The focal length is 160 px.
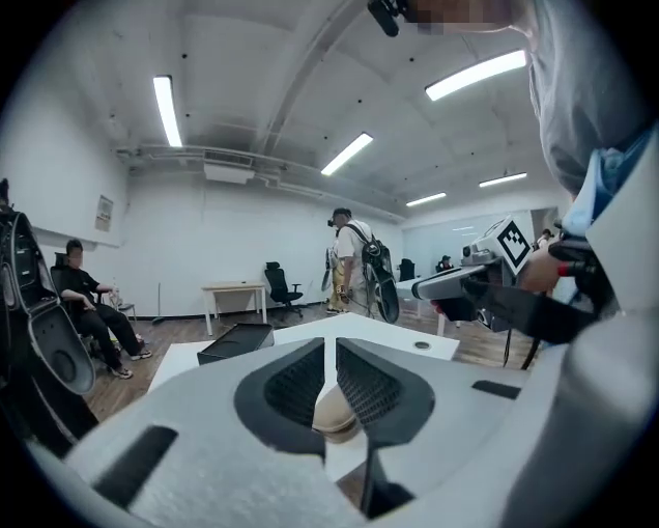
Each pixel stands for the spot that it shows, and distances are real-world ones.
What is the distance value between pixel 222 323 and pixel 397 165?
17.183ft

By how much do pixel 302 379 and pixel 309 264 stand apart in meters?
3.753

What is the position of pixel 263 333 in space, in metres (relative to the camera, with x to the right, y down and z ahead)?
(-0.212, 0.225, 0.461)

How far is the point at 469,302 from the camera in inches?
6.85

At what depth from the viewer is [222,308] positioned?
2719 millimetres

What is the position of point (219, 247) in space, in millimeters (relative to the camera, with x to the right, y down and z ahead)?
(-2172, -323, 2711)

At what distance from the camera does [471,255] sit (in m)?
0.198

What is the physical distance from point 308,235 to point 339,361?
3.825 m

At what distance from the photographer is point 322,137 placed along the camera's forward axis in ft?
8.482

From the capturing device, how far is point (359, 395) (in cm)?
7.1

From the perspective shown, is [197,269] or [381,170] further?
[381,170]

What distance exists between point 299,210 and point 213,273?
2.389m

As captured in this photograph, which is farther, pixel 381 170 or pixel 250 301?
pixel 381 170

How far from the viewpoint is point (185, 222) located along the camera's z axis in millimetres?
2315

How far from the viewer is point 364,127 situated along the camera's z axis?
7.576ft

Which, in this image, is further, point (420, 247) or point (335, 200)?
point (420, 247)

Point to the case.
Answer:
[334, 413]

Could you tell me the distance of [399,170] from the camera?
3.666 meters
